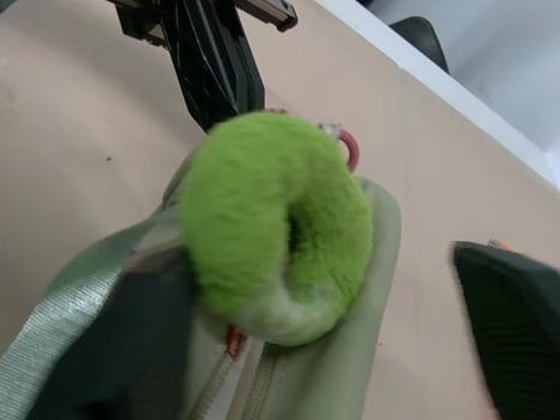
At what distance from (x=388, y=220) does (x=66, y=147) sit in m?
0.23

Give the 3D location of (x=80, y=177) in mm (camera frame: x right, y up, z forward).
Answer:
(-124, 21, 295)

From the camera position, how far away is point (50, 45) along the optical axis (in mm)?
339

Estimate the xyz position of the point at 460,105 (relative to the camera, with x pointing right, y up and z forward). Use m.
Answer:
(0.310, 0.180, 0.808)

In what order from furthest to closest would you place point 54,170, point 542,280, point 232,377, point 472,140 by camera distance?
point 472,140 > point 54,170 > point 232,377 > point 542,280

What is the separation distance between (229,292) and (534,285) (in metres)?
0.05

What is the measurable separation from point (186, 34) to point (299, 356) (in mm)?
136

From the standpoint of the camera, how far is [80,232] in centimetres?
27.5

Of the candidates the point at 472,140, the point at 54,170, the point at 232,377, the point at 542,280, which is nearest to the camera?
the point at 542,280

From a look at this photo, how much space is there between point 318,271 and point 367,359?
32 mm

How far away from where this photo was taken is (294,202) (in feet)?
0.32

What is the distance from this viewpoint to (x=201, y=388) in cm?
10.0

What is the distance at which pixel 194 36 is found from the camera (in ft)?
0.62

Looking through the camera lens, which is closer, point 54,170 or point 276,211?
point 276,211

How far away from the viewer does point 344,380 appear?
114mm

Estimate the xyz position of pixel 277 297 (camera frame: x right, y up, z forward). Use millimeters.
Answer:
(0, -18, 97)

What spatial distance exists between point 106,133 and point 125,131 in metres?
0.01

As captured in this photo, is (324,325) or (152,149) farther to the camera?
(152,149)

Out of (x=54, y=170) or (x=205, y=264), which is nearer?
(x=205, y=264)

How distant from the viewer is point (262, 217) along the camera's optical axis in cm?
8.7

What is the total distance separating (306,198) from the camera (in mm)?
97

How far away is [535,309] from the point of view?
0.07 metres

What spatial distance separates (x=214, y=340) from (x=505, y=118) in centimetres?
105.9
